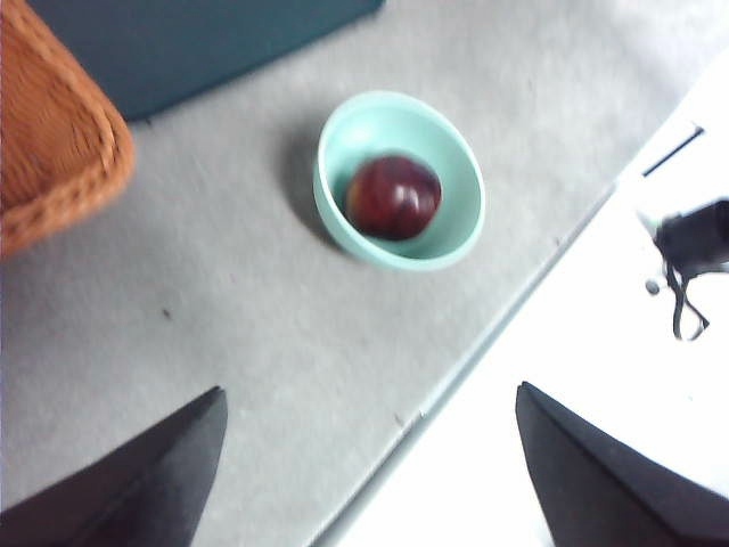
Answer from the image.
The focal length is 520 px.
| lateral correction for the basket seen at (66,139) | Left. |
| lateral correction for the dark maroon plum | Right. |
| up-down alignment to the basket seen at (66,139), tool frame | Up by 4.3 cm. |
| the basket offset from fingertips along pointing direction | 16.3 cm. |
